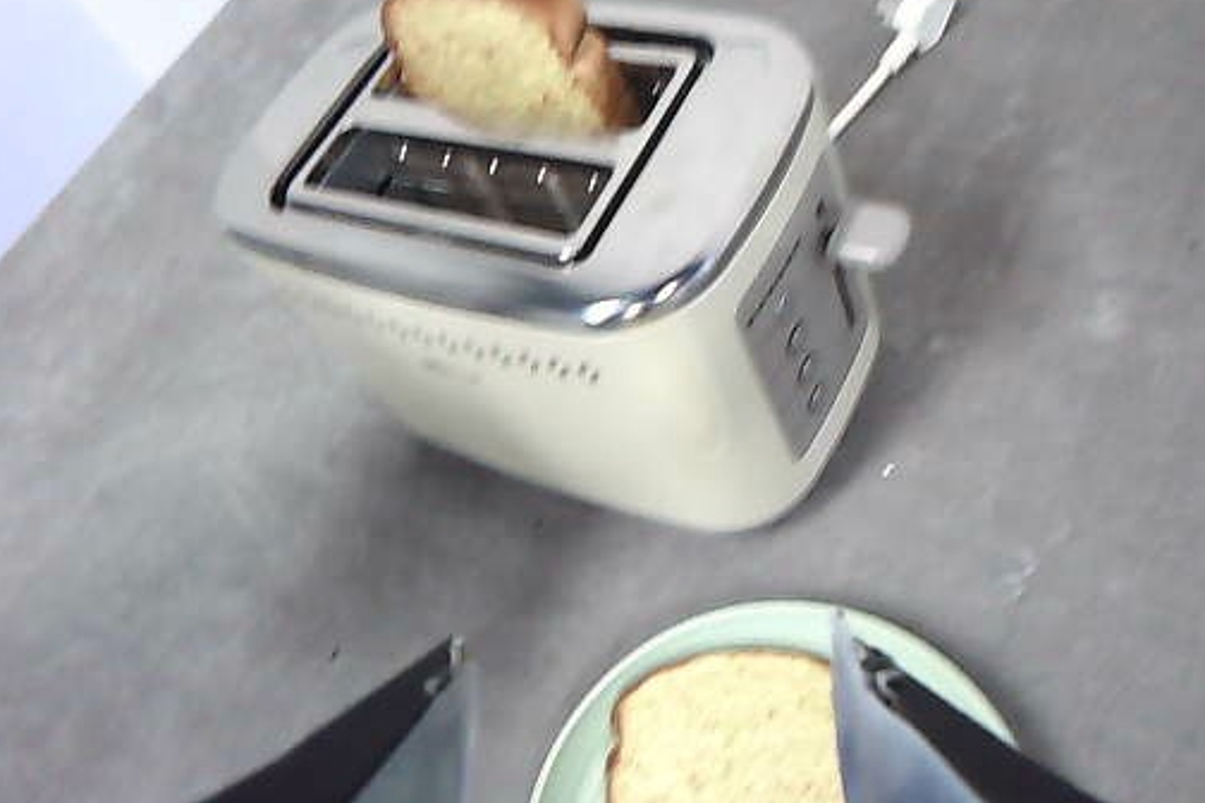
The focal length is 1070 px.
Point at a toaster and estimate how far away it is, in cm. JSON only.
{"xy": [625, 319], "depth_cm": 36.2}
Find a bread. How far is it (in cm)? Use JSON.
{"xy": [491, 41], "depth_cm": 42.7}
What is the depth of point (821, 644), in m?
0.448
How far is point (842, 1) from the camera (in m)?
0.679
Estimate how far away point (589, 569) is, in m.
0.522
